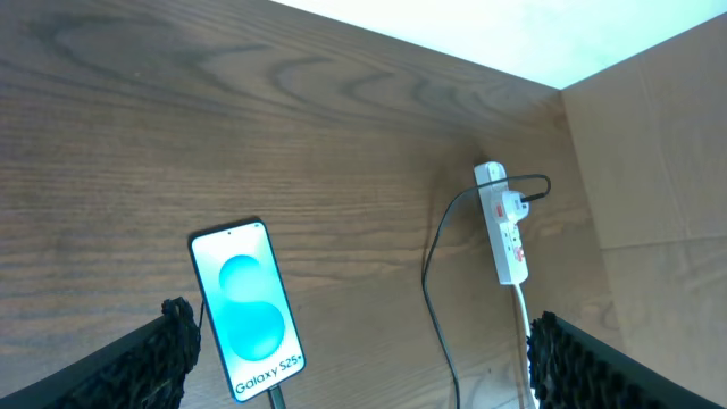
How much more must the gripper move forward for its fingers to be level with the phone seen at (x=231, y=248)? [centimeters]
22.7 centimeters

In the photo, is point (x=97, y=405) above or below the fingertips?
below

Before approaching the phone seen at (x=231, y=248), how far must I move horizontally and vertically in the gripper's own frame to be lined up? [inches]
left: 5.1 inches, then down: 4.7 inches

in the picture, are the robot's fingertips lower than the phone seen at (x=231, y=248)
yes

